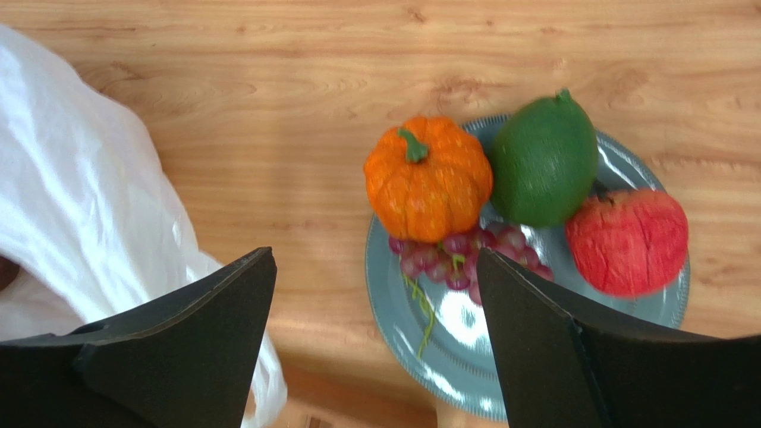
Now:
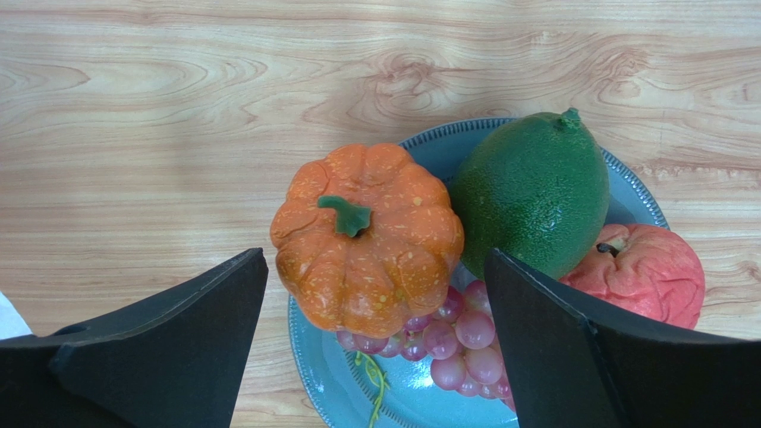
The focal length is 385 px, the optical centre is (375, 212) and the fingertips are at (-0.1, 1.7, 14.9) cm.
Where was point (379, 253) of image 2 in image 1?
[433, 171]
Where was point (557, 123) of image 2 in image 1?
[555, 99]
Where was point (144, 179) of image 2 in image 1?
[280, 154]
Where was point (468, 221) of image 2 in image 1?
[495, 167]
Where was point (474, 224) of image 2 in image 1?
[499, 169]
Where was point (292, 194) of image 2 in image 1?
[380, 143]
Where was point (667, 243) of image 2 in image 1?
[654, 195]
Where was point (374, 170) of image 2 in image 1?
[432, 128]
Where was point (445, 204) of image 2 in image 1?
[478, 149]
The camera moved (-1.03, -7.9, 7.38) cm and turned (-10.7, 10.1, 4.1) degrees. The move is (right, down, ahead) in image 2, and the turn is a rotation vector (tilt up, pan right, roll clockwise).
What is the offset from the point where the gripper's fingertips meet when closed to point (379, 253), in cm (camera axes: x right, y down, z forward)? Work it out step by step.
Match in image 1: (433, 171)
Lens distortion: small
Corrected for the turn = (433, 171) rotated by (10.7, -10.1, -4.1) degrees = (360, 95)
Disparity in y = 95 − 253 = -158 px
Pixels from centre = 95 − 212 = -117 px
Depth = (focal length × move down − pixels from centre × move ahead) / disparity = (385 × (-7.9) − (-117) × 7.38) / (-158) = (-3041.5 − (-863.46)) / (-158) = -2178.04 / (-158) = 13.8 cm
Right of the camera = (x − centre x) × depth / focal length = (379 − 375) × 13.8 / 385 = 0.1 cm
Down from the camera = (y − centre y) × depth / focal length = (253 − 212) × 13.8 / 385 = 1.5 cm
Offset = (right, down, depth) − fingertips = (0.1, 1.5, 13.8) − (-0.1, 1.7, 14.9) = (0.2, -0.2, -1.1) cm
Would the fingertips close on that exact spot? maybe
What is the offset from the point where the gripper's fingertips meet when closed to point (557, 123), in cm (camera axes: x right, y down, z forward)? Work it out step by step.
Match in image 1: (555, 99)
Lens distortion: small
Corrected for the turn = (555, 99) rotated by (10.7, -10.1, -4.1) degrees = (477, 15)
Disparity in y = 15 − 123 = -108 px
Pixels from centre = 15 − 212 = -197 px
Depth = (focal length × move down − pixels from centre × move ahead) / disparity = (385 × (-7.9) − (-197) × 7.38) / (-108) = (-3041.5 − (-1453.86)) / (-108) = -1587.64 / (-108) = 14.7 cm
Right of the camera = (x − centre x) × depth / focal length = (557 − 375) × 14.7 / 385 = 6.9 cm
Down from the camera = (y − centre y) × depth / focal length = (123 − 212) × 14.7 / 385 = -3.4 cm
Offset = (right, down, depth) − fingertips = (6.9, -3.4, 14.7) − (-0.1, 1.7, 14.9) = (7.0, -5.1, -0.2) cm
Would the fingertips close on that exact spot? no
